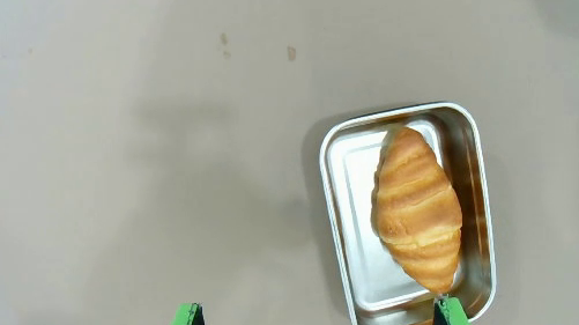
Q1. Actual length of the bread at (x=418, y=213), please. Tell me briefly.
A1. Based on the photo, the length of the bread at (x=418, y=213) is estimated at 0.124 m.

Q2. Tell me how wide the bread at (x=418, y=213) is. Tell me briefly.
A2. The breadth of the bread at (x=418, y=213) is about 0.069 m.

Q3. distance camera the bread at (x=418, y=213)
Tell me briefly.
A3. Looking through the camera, the bread at (x=418, y=213) is about 0.320 m away.

